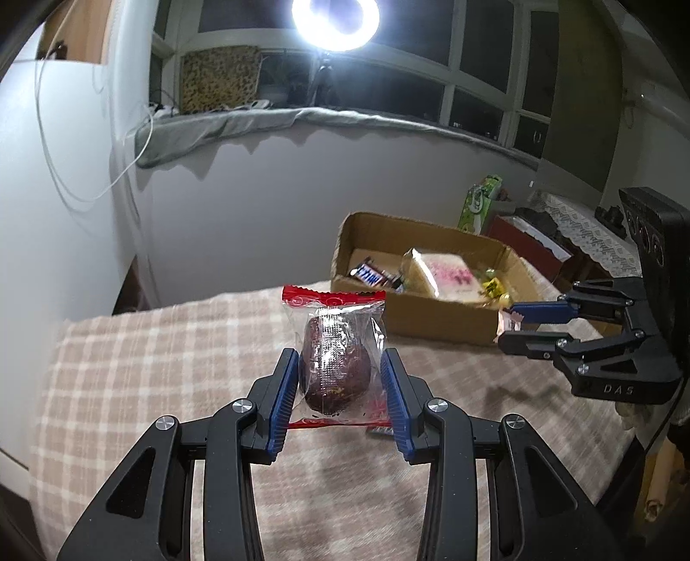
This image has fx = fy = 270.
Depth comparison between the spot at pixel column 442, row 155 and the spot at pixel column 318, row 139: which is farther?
the spot at pixel column 442, row 155
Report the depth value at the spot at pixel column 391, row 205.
around 78.4 cm
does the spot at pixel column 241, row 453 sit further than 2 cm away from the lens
yes
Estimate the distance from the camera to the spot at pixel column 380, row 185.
around 72.8 cm
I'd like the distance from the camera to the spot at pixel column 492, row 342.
around 26.7 cm
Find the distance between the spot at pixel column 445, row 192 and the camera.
around 82.9 cm
